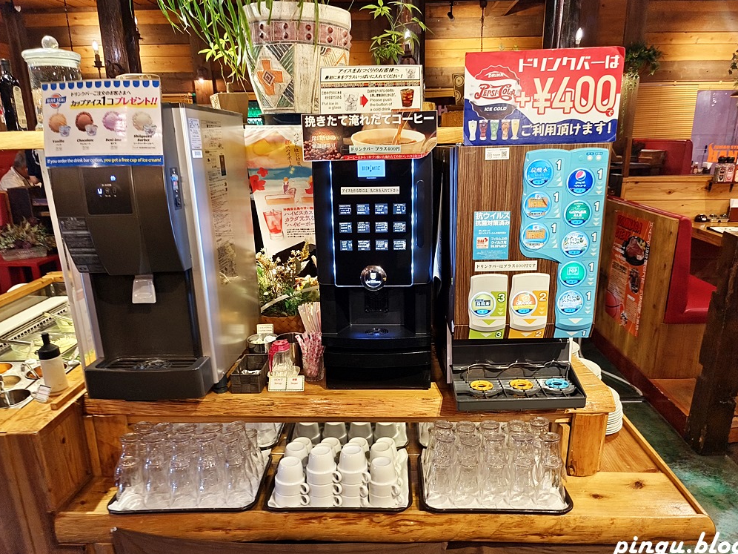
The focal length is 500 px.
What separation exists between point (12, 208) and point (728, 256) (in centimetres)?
496

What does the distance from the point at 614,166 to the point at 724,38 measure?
2425mm

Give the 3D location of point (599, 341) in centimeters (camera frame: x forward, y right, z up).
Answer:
(424, 194, -54)

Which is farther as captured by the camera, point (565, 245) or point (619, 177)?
point (619, 177)

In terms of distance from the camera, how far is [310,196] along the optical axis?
1913 mm

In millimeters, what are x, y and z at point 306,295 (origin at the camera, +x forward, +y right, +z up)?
(1788, -223, -66)

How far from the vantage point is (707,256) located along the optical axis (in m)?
4.73

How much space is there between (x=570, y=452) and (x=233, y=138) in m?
1.38

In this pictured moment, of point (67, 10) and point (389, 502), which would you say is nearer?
point (389, 502)

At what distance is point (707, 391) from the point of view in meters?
2.74

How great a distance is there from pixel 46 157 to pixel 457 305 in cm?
106

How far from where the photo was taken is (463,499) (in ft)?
4.76

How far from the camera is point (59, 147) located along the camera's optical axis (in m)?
1.16

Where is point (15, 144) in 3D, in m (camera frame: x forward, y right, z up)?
(1.31, -0.92, 0.34)

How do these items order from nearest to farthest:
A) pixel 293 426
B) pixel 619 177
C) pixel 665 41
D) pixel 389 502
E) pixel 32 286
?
pixel 389 502
pixel 293 426
pixel 32 286
pixel 619 177
pixel 665 41

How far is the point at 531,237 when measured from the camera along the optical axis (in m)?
1.28

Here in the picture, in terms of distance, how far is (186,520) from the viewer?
4.65ft

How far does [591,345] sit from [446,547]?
3339mm

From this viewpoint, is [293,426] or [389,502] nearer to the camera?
[389,502]

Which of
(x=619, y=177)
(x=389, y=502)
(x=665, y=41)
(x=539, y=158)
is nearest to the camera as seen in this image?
(x=539, y=158)

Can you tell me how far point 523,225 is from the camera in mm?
1269

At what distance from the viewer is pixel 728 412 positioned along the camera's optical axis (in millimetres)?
2750

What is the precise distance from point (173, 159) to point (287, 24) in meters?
0.60
